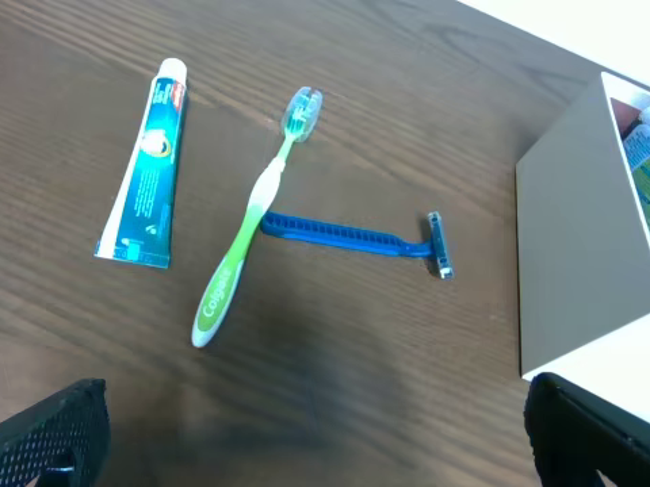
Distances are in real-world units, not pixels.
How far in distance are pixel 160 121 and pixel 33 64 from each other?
10.2 centimetres

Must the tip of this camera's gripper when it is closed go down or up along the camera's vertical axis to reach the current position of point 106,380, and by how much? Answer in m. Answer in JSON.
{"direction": "down", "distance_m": 0.024}

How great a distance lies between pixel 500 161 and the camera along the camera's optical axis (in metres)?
0.363

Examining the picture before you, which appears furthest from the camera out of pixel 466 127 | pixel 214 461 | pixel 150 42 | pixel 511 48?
pixel 511 48

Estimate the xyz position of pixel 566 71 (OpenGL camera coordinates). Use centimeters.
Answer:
(27.2, 19.5, -50.2)

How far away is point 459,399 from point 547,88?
374 mm

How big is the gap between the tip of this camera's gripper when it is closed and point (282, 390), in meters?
0.115

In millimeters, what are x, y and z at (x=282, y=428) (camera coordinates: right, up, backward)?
(-19, -82, -194)

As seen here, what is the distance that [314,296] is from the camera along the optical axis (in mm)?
237

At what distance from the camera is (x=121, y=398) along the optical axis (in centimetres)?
18.0

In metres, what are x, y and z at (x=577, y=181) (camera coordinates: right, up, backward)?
(0.152, 0.037, -0.269)

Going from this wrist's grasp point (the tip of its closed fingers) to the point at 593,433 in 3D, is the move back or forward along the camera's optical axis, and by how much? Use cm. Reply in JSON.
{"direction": "back", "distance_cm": 2.4}

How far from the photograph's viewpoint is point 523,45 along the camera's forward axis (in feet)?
1.660

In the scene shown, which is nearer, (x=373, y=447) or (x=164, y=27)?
(x=373, y=447)

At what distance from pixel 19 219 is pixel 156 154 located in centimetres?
7.3

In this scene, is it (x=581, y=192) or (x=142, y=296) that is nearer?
(x=142, y=296)

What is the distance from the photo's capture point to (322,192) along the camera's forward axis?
0.281 meters

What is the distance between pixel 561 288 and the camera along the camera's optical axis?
9.65 inches

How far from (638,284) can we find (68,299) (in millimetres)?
252

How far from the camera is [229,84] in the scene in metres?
0.310

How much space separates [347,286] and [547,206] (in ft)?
0.489

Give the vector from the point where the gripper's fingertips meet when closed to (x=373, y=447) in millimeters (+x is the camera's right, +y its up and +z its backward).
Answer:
(26, -60, -108)

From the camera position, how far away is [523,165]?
0.351m

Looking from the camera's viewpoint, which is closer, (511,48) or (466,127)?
(466,127)

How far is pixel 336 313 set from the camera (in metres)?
0.236

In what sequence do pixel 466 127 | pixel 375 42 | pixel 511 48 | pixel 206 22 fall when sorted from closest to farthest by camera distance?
pixel 206 22, pixel 466 127, pixel 375 42, pixel 511 48
